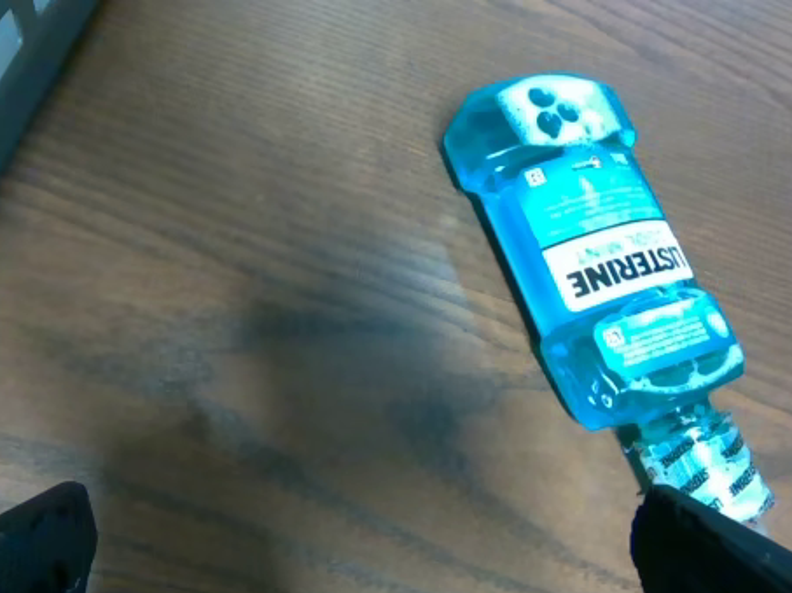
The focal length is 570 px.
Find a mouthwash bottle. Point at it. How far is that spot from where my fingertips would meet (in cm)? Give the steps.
Where the fingertips would meet: pixel (353, 517), depth ≈ 9.5 cm
Mouthwash bottle: pixel (640, 348), depth ≈ 18.6 cm
Forward = object depth - fingertip depth = 18.6 - 9.5 = 9.1 cm
Right of the fingertips ≈ 9.4 cm
Down from the fingertips ≈ -2.3 cm
Total distance = √(forward² + right² + down²) = √(9.1² + 9.4² + (-2.3)²) = 13.3 cm
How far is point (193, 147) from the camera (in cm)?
21.6
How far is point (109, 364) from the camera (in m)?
0.18
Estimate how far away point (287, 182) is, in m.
0.22
